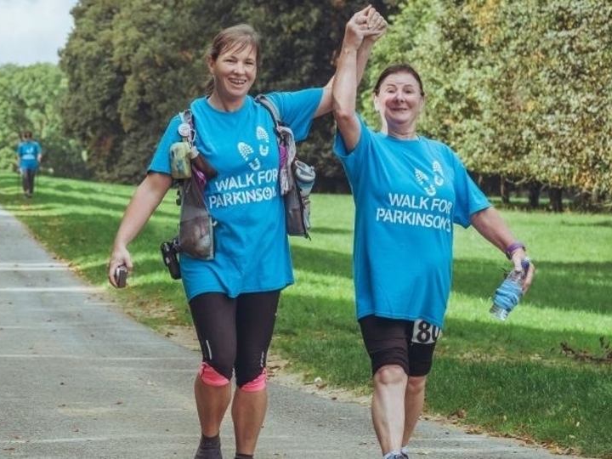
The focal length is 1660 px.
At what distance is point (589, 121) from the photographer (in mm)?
33755

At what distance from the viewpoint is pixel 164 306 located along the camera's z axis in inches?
689

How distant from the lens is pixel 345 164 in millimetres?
6671

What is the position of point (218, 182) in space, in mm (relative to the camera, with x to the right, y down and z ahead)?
(-342, -185, 6529)

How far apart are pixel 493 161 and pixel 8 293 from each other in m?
40.9

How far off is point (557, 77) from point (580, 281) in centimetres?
648

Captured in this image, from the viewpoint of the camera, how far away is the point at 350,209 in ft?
204

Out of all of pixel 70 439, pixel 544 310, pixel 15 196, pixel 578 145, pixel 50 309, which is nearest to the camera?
pixel 70 439

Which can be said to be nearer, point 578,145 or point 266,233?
point 266,233

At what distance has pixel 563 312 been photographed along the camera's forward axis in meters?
22.5

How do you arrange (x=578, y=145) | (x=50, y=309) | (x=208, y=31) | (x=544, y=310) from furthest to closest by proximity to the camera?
(x=208, y=31) → (x=578, y=145) → (x=544, y=310) → (x=50, y=309)

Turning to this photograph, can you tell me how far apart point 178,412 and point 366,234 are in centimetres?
322

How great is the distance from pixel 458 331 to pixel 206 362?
10.3m

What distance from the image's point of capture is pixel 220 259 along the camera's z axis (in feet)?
21.5

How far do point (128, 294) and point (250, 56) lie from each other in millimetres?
12586

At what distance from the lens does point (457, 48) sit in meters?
62.7

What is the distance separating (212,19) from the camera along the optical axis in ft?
251

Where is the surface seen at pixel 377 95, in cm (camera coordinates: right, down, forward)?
(29, -54, 676)

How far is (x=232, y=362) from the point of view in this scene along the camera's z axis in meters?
6.65

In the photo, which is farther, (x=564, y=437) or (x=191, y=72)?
(x=191, y=72)

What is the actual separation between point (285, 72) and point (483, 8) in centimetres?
2677

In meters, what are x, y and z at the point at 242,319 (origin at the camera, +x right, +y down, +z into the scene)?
(-0.25, 0.36, 6.68)

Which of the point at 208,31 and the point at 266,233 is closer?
the point at 266,233
